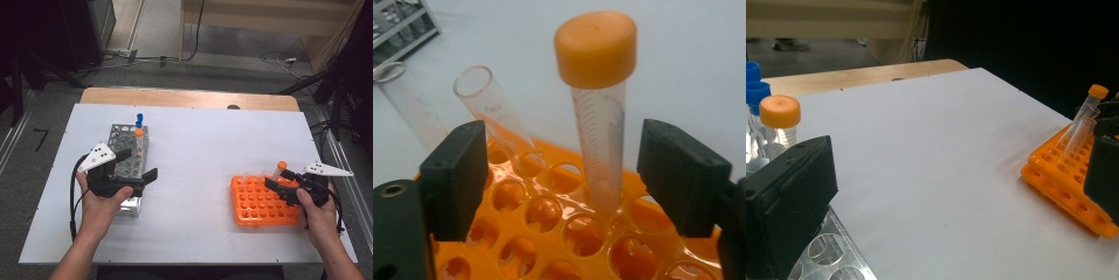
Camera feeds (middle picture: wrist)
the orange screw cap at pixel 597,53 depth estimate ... 6.1 centimeters.
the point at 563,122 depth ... 22.2 centimeters.
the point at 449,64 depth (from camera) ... 31.9 centimeters.
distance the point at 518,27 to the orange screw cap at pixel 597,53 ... 32.0 centimeters.
